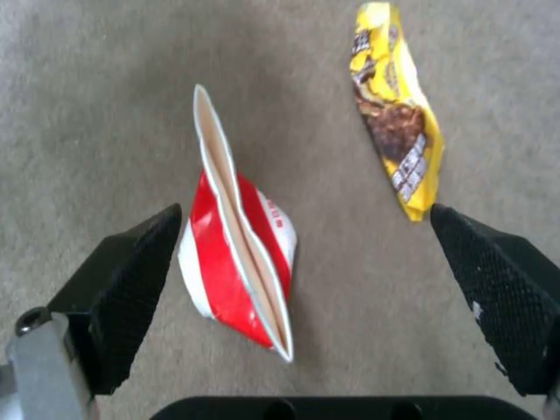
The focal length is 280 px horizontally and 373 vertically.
The distance between the lens and the point at (417, 371) is 8.2 inches.
Relative to the camera, the point at (111, 59) is deeper than the point at (367, 197) by 1.7 inches.
The distance between the lens and the point at (244, 319) is 8.2 inches.
The vector from the point at (287, 283) to the point at (42, 259) has a length of 7.7 inches.
The estimated depth of the point at (296, 212) from the camera is 9.8 inches.
Relative to the camera, the point at (42, 259) sits at a depth of 8.9 inches.
